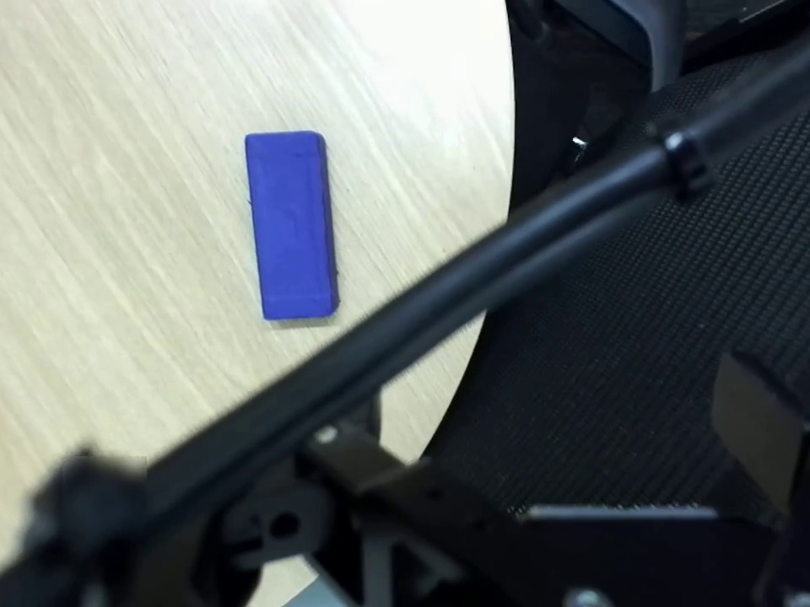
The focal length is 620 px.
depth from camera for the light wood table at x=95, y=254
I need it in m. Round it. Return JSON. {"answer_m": 0.44}
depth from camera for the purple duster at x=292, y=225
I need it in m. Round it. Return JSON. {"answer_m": 0.41}
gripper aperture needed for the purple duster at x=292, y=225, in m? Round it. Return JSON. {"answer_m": 0.05}
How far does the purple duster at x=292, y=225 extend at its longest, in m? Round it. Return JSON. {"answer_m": 0.12}
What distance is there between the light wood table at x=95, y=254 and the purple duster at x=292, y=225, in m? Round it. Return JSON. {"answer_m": 0.15}
